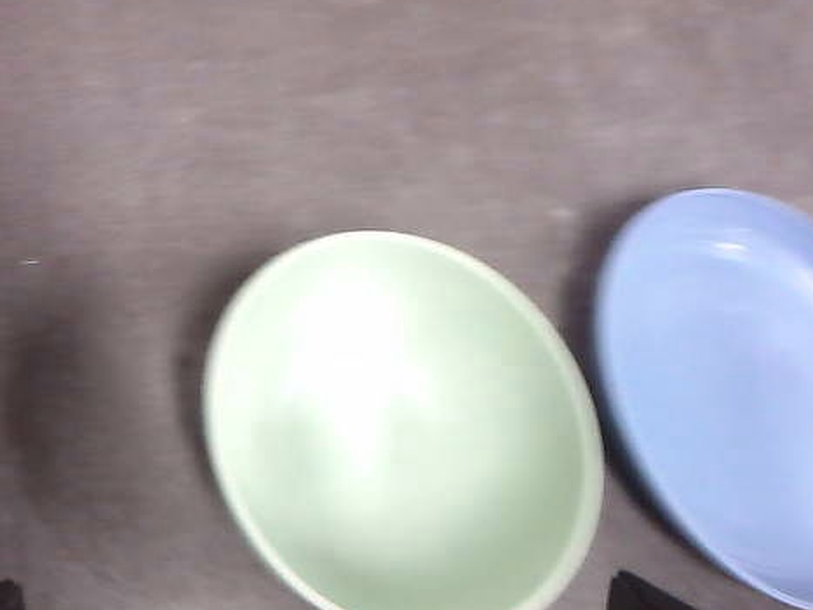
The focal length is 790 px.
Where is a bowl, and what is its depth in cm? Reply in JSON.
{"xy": [401, 420], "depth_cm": 31.0}
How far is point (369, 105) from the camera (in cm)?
36.3
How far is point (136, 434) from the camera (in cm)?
28.0
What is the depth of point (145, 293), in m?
0.298
